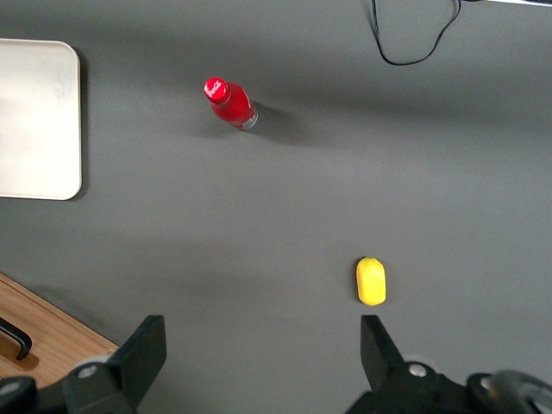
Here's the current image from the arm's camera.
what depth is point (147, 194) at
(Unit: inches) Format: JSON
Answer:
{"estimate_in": 23.1}
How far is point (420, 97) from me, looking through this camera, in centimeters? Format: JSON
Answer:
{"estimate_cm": 55.9}
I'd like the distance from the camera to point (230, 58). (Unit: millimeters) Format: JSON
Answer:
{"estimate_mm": 556}
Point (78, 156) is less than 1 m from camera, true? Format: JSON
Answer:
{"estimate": true}
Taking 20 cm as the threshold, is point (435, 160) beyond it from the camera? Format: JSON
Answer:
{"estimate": true}
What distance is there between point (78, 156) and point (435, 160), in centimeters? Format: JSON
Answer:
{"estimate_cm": 59.7}
